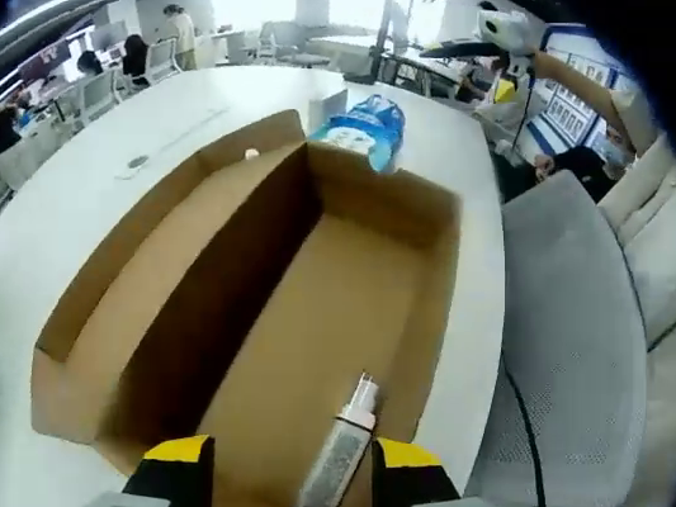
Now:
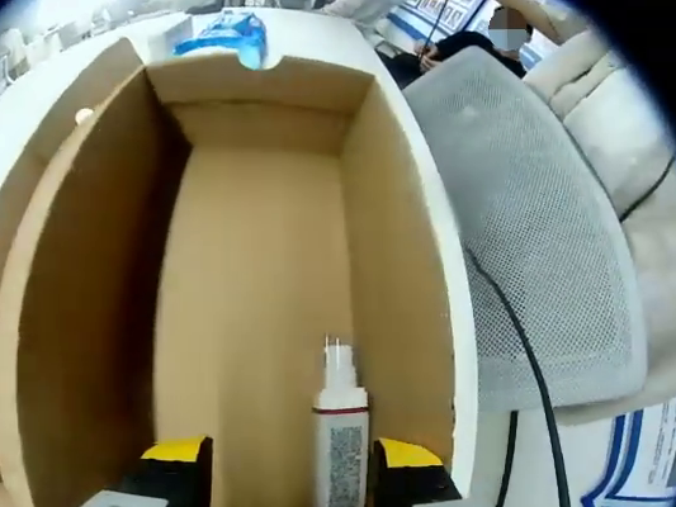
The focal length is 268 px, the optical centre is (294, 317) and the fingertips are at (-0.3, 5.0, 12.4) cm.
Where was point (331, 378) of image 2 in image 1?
[356, 400]
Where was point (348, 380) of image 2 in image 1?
[366, 407]
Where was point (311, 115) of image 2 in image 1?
[413, 216]
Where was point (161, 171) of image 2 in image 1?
[296, 221]
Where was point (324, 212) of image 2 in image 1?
[399, 292]
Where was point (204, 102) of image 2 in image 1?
[340, 181]
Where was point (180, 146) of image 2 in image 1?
[315, 206]
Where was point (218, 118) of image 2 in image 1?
[347, 196]
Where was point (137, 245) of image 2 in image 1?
[262, 268]
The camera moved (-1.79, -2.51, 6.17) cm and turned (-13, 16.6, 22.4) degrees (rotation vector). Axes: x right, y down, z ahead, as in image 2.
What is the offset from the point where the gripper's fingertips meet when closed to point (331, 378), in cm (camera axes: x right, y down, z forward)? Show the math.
Match in image 1: (356, 400)
Lens distortion: small
Corrected for the turn = (356, 400) rotated by (13, -16.6, -22.4) degrees = (292, 323)
Parallax in y = 323 - 378 = -55 px
Pixels from centre = 323 - 317 = 6 px
Depth = (focal length * move down - pixels from centre * move ahead) / parallax = (268 * (-2.51) - 6 * 6.17) / (-55) = (-672.68 - 37.02) / (-55) = -709.7 / (-55) = 12.9 cm
Right of the camera = (x - centre x) * depth / focal length = (331 - 294) * 12.9 / 268 = 1.8 cm
Down from the camera = (y - centre y) * depth / focal length = (378 - 317) * 12.9 / 268 = 2.9 cm
Offset = (right, down, depth) - fingertips = (1.8, 2.9, 12.9) - (-0.3, 5.0, 12.4) = (2.1, -2.1, 0.5) cm
Between the fingers? no
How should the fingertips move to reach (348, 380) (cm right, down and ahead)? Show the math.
Match in image 1: (366, 407)
Lens distortion: small
Corrected for the turn = (366, 407) rotated by (13, -16.6, -22.4) degrees = (302, 325)
Parallax in y = 325 - 380 = -55 px
Pixels from centre = 325 - 317 = 8 px
Depth = (focal length * move down - pixels from centre * move ahead) / parallax = (268 * (-2.51) - 8 * 6.17) / (-55) = (-672.68 - 49.36) / (-55) = -722.04 / (-55) = 13.1 cm
Right of the camera = (x - centre x) * depth / focal length = (348 - 294) * 13.1 / 268 = 2.6 cm
Down from the camera = (y - centre y) * depth / focal length = (380 - 317) * 13.1 / 268 = 3.1 cm
Offset = (right, down, depth) - fingertips = (2.6, 3.1, 13.1) - (-0.3, 5.0, 12.4) = (2.9, -1.9, 0.7) cm
Between the fingers? no
